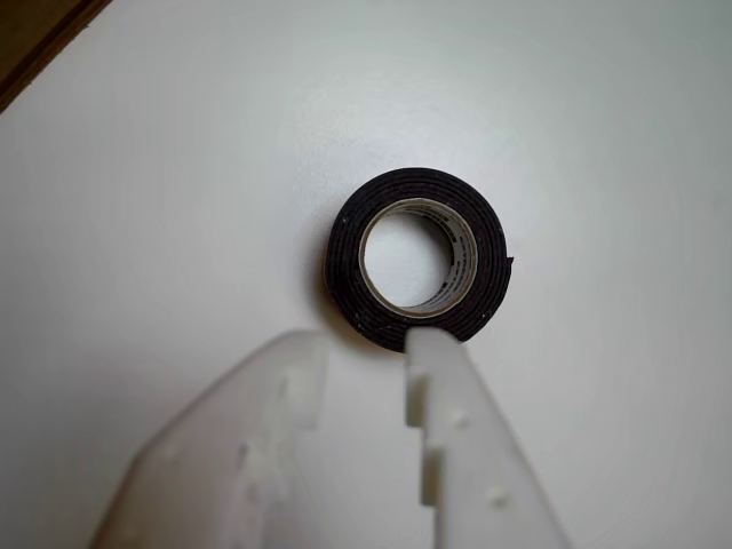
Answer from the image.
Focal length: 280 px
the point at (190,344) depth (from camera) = 18.7 cm
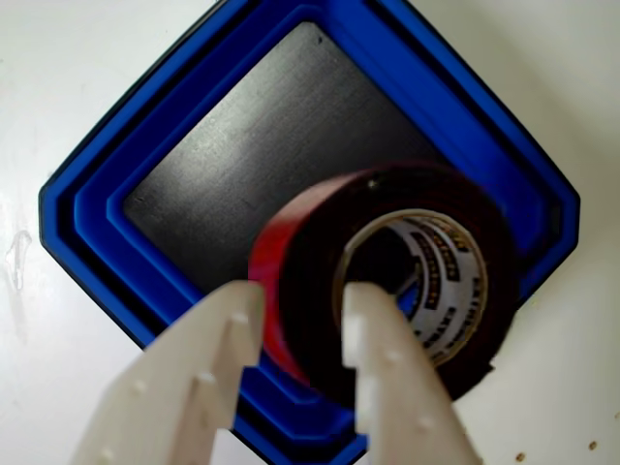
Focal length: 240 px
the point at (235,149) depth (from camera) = 16.0 cm
